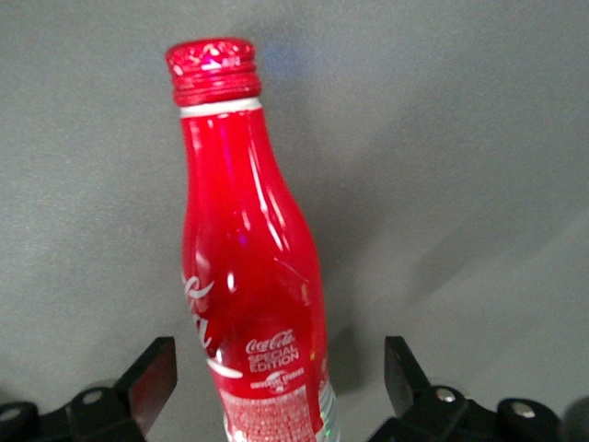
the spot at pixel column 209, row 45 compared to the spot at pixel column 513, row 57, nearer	the spot at pixel column 209, row 45
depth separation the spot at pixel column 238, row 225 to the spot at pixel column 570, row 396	10 cm
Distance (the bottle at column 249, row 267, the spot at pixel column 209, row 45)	7 cm
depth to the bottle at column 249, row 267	11 cm
